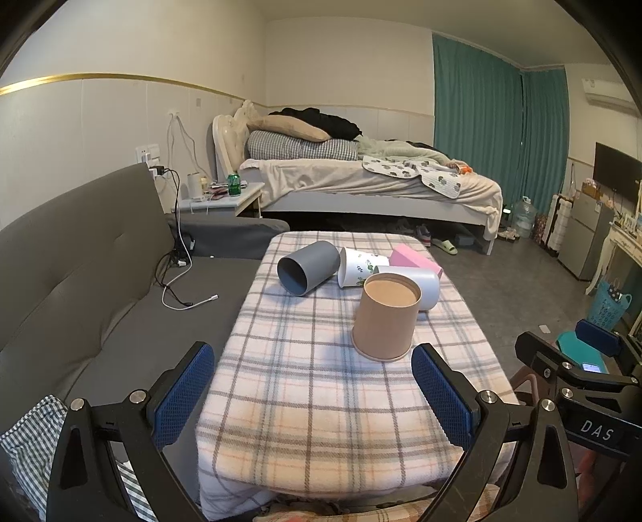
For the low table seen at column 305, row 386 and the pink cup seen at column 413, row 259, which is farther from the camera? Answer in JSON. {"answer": "pink cup"}
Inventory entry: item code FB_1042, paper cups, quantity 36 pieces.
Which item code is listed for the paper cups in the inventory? The paper cups are listed under item code FB_1042.
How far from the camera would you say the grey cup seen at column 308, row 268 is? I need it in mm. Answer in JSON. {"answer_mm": 392}
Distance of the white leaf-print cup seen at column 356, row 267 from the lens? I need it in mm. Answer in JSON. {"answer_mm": 404}
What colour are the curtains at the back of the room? The curtains are teal green.
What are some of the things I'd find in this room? There is a sofa, a cloth-covered table with several cups on it, a bed, a bedside table, curtains and a small fridge.
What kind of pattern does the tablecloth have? The tablecloth has a plaid pattern of crossing stripes.
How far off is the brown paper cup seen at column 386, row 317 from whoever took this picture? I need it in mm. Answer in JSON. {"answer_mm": 268}
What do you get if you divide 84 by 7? Dividing 84 by 7 gives 12.
